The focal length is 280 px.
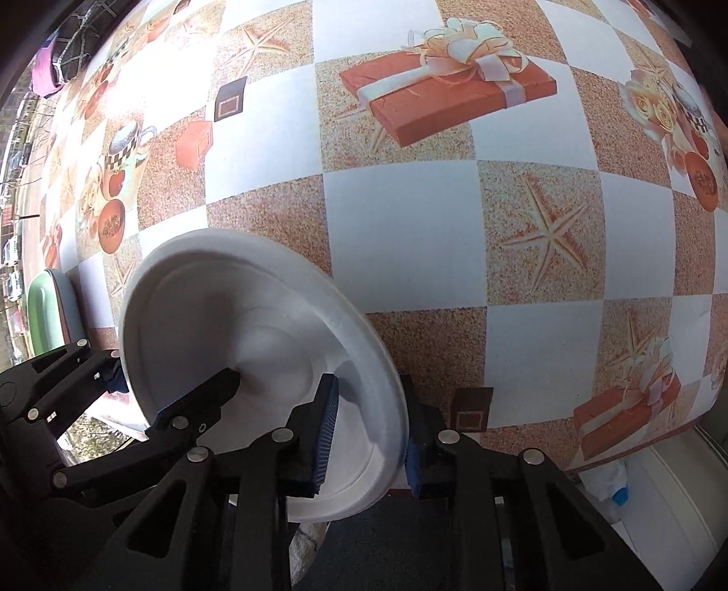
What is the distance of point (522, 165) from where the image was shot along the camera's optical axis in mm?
100

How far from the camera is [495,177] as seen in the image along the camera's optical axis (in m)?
0.104

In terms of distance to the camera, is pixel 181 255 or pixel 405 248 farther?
pixel 405 248

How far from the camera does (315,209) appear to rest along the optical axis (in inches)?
4.74

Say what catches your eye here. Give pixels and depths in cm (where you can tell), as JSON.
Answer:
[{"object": "plastic bottle", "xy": [610, 487]}, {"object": "table", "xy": [401, 218], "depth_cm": 11.6}]

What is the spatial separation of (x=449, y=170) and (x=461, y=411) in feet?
0.388

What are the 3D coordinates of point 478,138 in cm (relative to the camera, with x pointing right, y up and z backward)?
(5.0, 7.6, -10.0)

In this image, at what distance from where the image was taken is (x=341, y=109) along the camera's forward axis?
0.105m

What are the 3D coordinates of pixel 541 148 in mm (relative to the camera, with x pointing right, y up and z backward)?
(82, 75, -95)

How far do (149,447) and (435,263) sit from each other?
0.134 m

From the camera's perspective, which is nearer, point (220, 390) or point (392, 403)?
point (392, 403)

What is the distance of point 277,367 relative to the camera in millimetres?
144

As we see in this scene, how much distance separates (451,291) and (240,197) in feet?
0.366

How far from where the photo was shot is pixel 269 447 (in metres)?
0.069

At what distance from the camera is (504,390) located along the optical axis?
0.420 feet

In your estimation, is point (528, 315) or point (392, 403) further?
point (528, 315)

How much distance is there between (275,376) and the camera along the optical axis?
145mm

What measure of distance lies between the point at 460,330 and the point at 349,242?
0.064m
